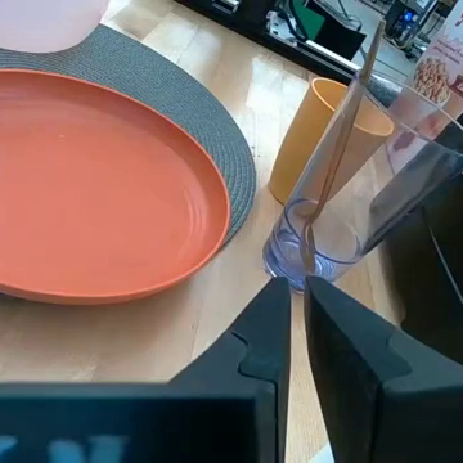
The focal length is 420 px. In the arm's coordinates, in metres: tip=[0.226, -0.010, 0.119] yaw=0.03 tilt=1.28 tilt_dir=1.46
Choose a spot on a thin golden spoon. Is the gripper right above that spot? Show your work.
Thin golden spoon: at (332, 170)
Spot straight below the gripper: below the picture
Gap right in the picture ≈ 0.052 m
Gap up in the picture ≈ 0.138 m
Picture right, in the arm's axes = (cos(yaw), sin(yaw)) = (cos(0.03), sin(0.03)) = (1.000, 0.030)
Picture up, in the arm's axes = (-sin(yaw), cos(yaw)) = (-0.030, 1.000)
Move = gap right * picture right + gap up * picture up = 0.052 * (1.000, 0.030) + 0.138 * (-0.030, 1.000) = (0.048, 0.140) m
New position = tip + move = (0.226, -0.010) + (0.048, 0.140) = (0.274, 0.130) m
Distance to move = sqrt(0.048^2 + 0.140^2) = 0.148 m
Lined up (within 0.02 m)? 0.148 >= 0.02, so no
